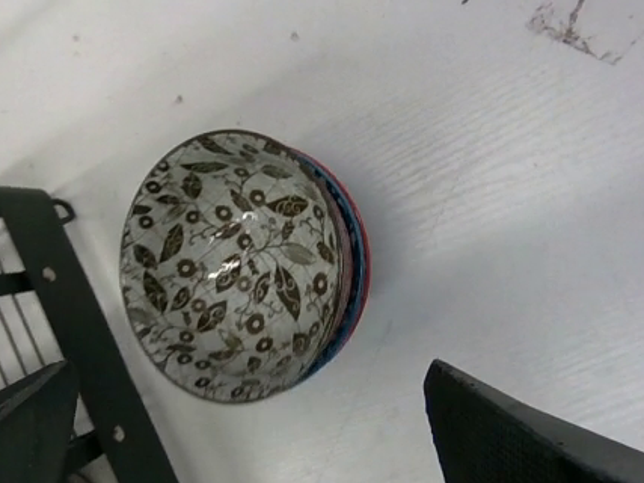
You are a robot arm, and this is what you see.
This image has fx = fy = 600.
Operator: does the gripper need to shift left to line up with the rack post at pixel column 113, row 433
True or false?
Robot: true
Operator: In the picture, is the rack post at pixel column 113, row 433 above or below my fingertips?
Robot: below
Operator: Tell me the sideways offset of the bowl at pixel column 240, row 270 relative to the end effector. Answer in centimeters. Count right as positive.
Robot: -0.4
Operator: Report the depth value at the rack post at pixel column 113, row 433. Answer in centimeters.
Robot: 31.8
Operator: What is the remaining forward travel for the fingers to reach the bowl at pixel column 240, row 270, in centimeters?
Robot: 11.6
